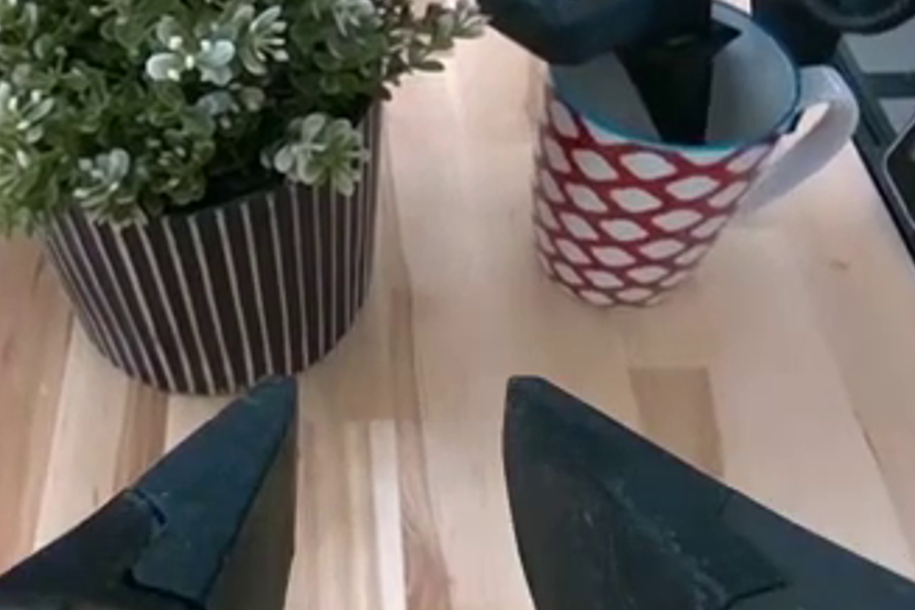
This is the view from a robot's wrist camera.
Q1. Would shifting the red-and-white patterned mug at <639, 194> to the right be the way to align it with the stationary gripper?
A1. no

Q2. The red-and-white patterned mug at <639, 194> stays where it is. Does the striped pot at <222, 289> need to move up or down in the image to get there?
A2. up

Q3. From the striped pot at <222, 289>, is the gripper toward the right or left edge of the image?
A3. right

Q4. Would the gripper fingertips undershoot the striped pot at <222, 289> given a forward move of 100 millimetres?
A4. yes

